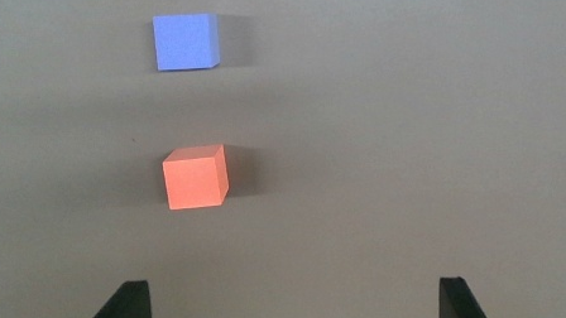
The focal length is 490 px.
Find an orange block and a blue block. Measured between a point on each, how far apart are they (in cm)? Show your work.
Orange block: at (196, 182), depth ≈ 57.5 cm
Blue block: at (186, 37), depth ≈ 54.2 cm
Difference across the image ≈ 16.6 cm
Depth difference = 57.5 - 54.2 = 3.3 cm
Distance = sqrt(difference across the image^2 + depth difference^2) = sqrt(16.6^2 + 3.3^2) = 16.9 cm
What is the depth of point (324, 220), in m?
0.662
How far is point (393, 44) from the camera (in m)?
0.619
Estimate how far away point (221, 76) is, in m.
0.616
